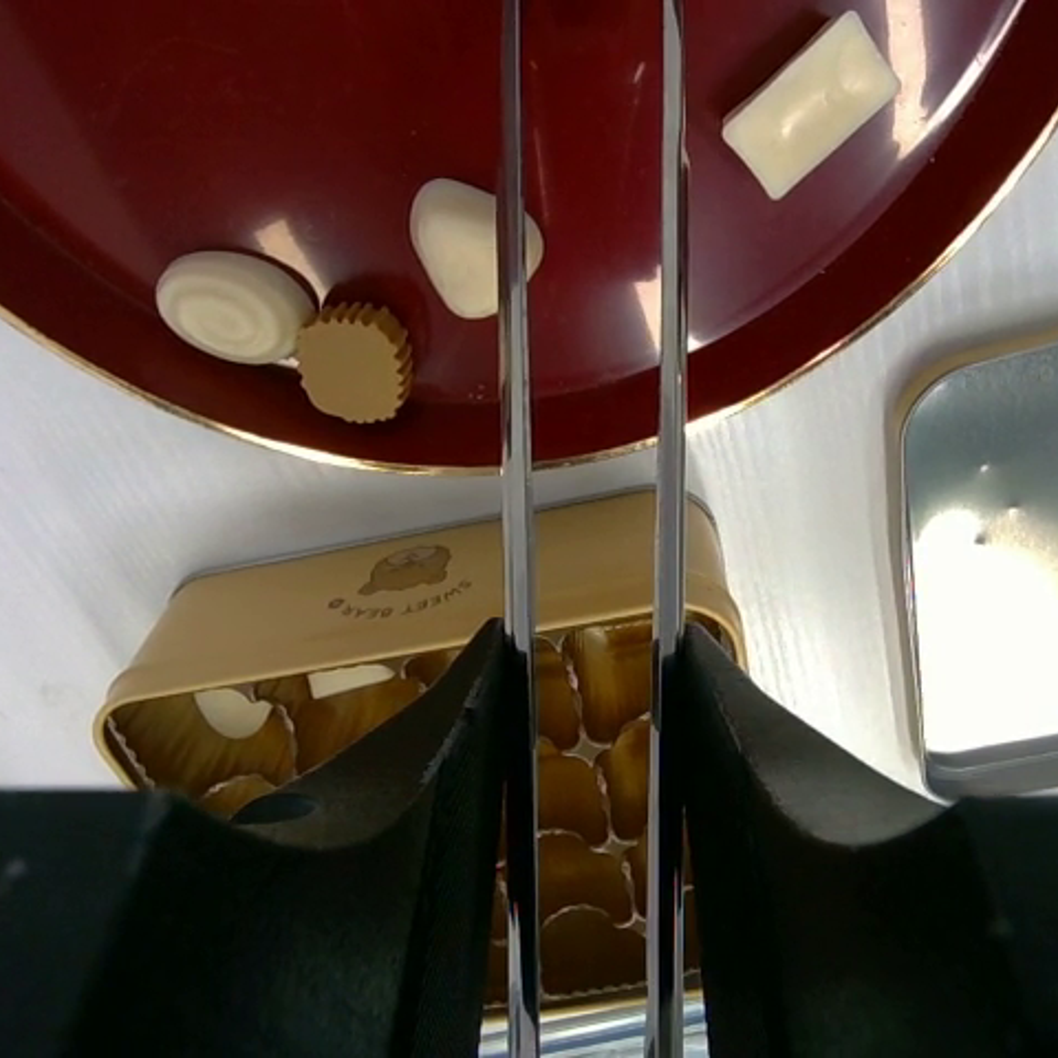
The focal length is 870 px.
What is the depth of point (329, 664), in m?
0.224
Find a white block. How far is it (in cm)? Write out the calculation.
Position in the image: (838, 82)
Opposite edges: (783, 71), (845, 140)
Apparent span = √((845 - 783)² + (140 - 71)²) = 93 px
Actual span ≈ 2.1 cm
Distance from the camera = focal length · actual span / apparent span = 870 · 2.1 / 93 = 19.6 cm
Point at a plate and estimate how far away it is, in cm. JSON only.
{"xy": [93, 142], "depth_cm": 20.6}
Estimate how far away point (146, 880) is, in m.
0.032
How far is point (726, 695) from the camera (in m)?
0.106
